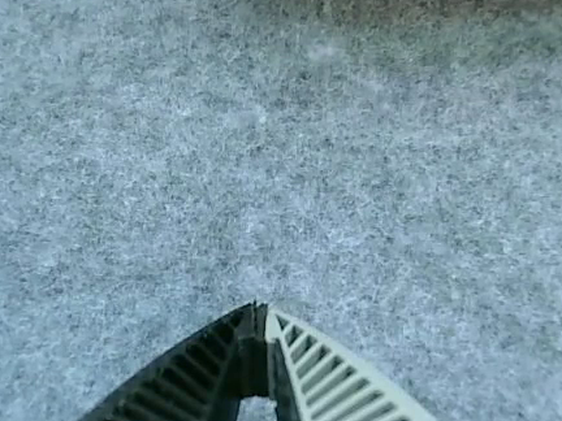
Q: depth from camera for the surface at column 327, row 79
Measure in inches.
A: Looks like 5.8 inches.
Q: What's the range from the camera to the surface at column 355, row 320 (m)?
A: Estimated at 0.137 meters.
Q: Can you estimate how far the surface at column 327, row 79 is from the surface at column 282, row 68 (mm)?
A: It comes to 12 millimeters.
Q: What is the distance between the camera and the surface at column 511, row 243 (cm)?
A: Estimated at 13.8 centimeters.
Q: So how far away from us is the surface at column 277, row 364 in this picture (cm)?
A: 11.2 centimeters.
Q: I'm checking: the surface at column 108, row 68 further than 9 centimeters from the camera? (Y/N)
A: Y
